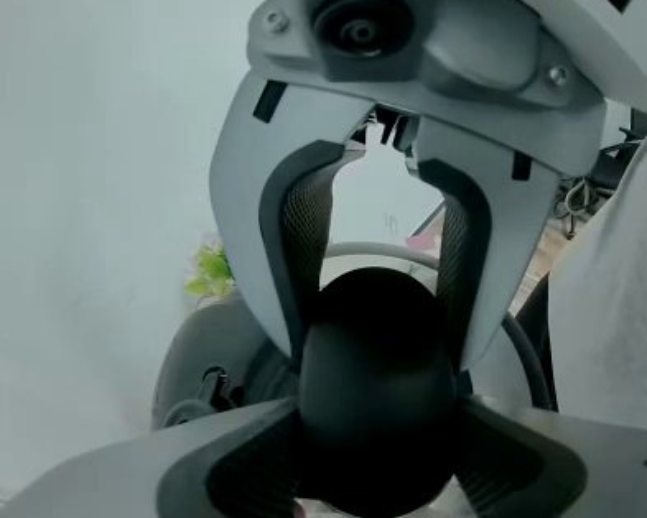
Operator: Checking: how far is the spot at pixel x=190, y=87 from my camera right now?
Robot: It's roughly 17.5 in from the lens.
Operator: How far is the spot at pixel x=190, y=87 to the spot at pixel x=188, y=106?
Robot: Estimated: 1.5 in.
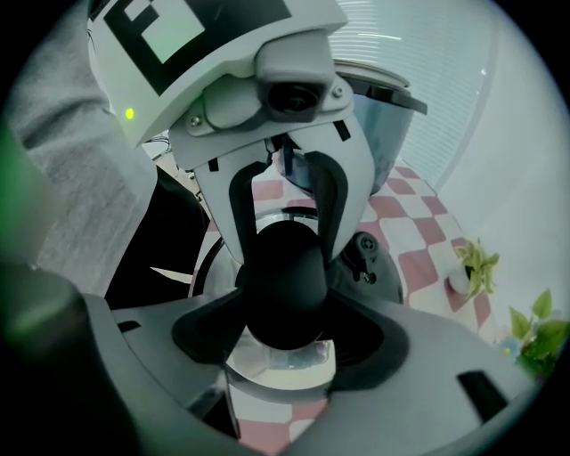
Operator: Checking: how far is the handle at pixel x=286, y=276 from my camera right now?
Robot: It's roughly 3.4 in from the lens.
Operator: How far is the handle at pixel x=286, y=276 to the spot at pixel x=317, y=142?
Robot: Estimated: 3.6 in.
